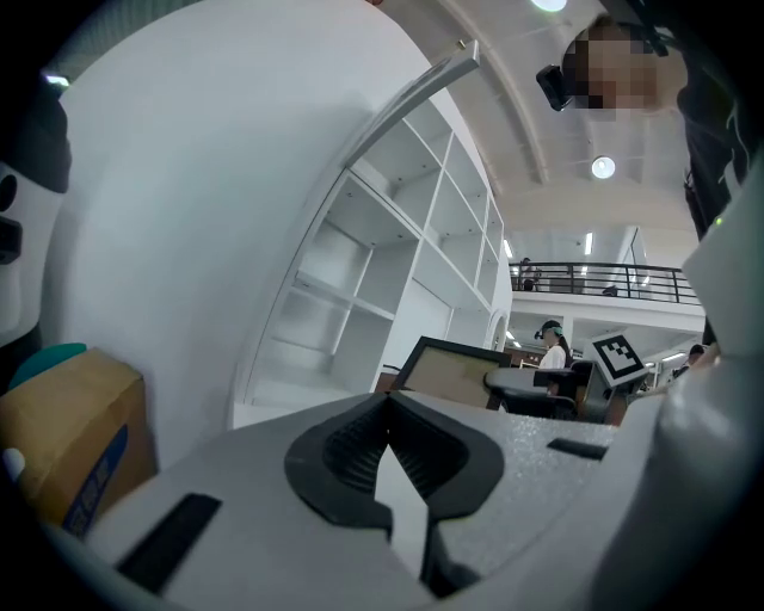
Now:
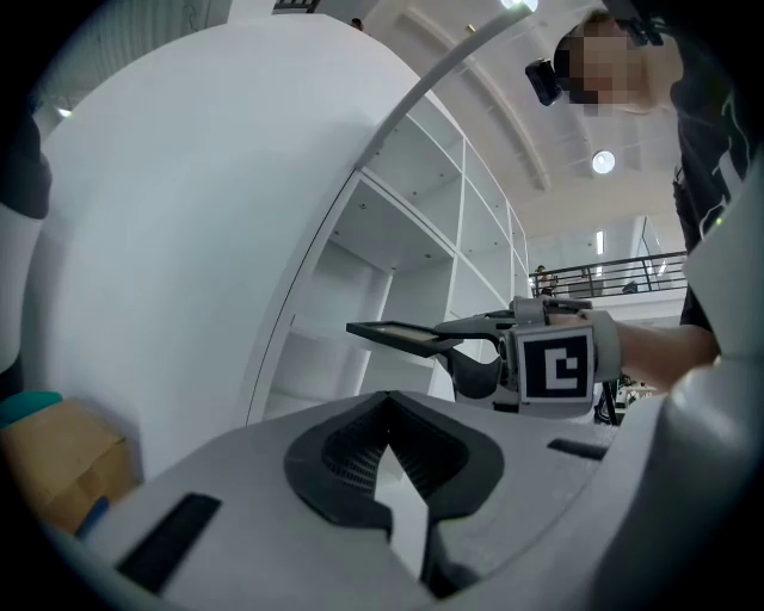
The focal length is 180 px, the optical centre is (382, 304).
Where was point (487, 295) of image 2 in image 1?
[451, 275]
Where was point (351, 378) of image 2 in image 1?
[333, 331]
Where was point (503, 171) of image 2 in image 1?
[501, 160]
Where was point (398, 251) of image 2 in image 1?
[376, 230]
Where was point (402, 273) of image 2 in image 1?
[379, 249]
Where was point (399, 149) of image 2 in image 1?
[388, 141]
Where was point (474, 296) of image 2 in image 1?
[438, 274]
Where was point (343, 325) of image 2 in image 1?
[328, 288]
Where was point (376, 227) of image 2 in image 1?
[359, 210]
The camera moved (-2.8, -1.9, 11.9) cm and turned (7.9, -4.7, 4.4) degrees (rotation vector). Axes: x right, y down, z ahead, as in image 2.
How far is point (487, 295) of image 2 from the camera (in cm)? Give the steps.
Match in image 1: (451, 275)
Lens distortion: too large to triangulate
Depth ≈ 52.7 cm
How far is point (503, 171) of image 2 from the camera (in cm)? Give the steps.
Match in image 1: (501, 160)
Lens distortion: too large to triangulate
Depth ≈ 289.6 cm
